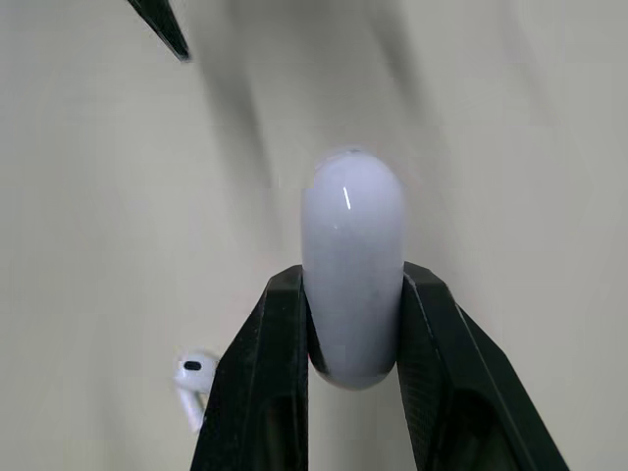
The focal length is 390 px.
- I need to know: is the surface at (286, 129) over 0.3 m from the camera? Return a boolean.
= false
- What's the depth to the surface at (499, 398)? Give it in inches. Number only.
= 2.3
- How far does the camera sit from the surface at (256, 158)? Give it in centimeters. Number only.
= 16.9
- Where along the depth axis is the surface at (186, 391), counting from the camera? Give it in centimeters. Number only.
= 14.9
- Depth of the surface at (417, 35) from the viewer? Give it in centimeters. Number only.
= 17.8
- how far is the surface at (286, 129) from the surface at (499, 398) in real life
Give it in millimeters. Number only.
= 141
